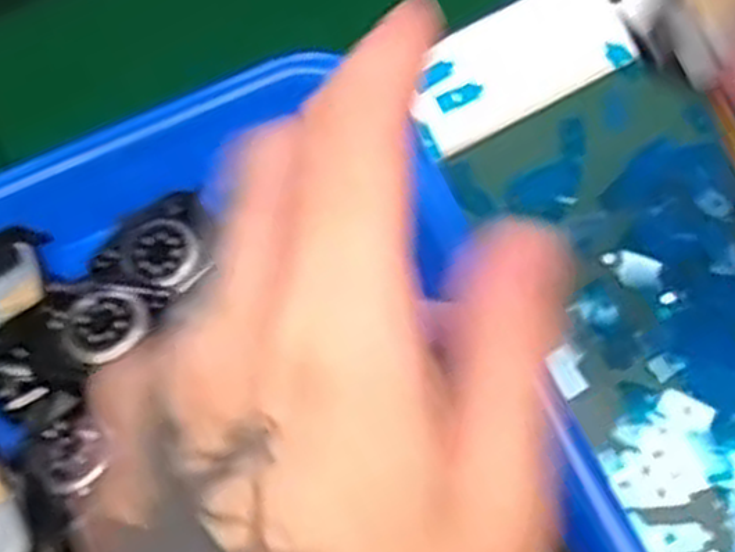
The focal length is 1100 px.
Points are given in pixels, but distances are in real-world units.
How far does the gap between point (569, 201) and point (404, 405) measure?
194 mm

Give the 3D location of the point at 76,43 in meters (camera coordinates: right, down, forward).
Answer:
(-0.278, -0.223, 1.063)

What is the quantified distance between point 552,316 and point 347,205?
2.12 inches

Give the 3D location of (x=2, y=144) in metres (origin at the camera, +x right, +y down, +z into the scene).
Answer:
(-0.353, -0.127, 1.074)

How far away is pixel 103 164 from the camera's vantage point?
357 millimetres

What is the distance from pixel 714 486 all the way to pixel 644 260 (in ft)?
0.240

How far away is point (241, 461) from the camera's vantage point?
0.563 ft

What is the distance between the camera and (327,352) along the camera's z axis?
171mm

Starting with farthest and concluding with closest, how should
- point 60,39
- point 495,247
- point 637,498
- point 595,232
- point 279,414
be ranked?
1. point 60,39
2. point 595,232
3. point 637,498
4. point 495,247
5. point 279,414

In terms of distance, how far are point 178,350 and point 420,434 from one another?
0.143 feet

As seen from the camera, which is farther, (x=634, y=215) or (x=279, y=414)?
(x=634, y=215)

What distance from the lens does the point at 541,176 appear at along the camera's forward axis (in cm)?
36.5

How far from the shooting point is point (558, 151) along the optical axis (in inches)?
14.39

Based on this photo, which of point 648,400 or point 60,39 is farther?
point 60,39

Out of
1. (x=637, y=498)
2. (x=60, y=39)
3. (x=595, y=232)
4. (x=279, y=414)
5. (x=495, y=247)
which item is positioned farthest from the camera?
(x=60, y=39)

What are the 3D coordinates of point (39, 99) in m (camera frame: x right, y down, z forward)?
(-0.320, -0.173, 1.084)

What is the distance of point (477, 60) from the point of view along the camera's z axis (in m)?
0.377

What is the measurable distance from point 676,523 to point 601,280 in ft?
0.254

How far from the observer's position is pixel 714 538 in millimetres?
311

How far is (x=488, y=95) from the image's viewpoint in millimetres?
373

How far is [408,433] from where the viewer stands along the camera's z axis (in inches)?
6.93

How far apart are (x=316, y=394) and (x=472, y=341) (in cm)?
4.1

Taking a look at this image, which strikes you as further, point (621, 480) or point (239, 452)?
point (621, 480)
